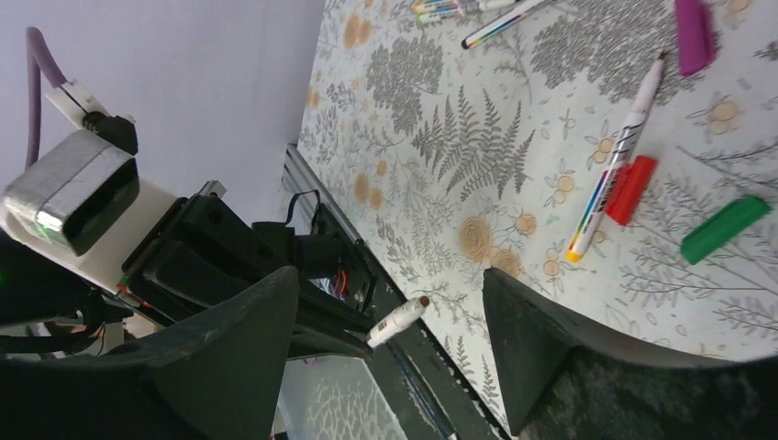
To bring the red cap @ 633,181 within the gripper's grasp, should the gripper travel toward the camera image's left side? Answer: no
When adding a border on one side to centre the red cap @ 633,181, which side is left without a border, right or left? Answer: left
